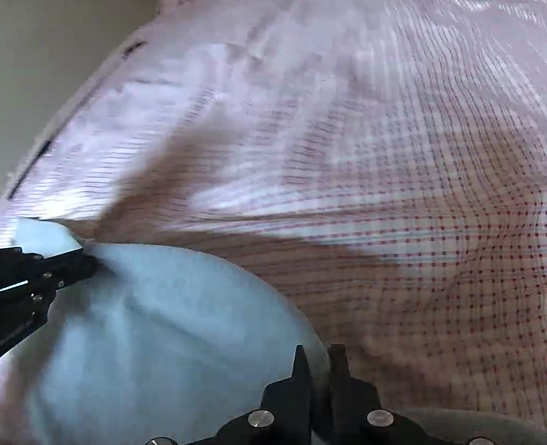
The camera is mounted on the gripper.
[request] Find the depth of the spot at (331, 312). [m]
[reply] 0.153m.
[request] Find the depth of the spot at (131, 227). [m]
[reply] 0.264m.
[request] How far does the camera sit from the spot at (58, 135) in m?
[reply] 0.615m.
[request] Find which of the spot at (279, 150) and the spot at (429, 348) lies farther from the camera.
[reply] The spot at (279, 150).
[request] What is the distance between the camera and the spot at (537, 75) in m?
[reply] 0.200m.
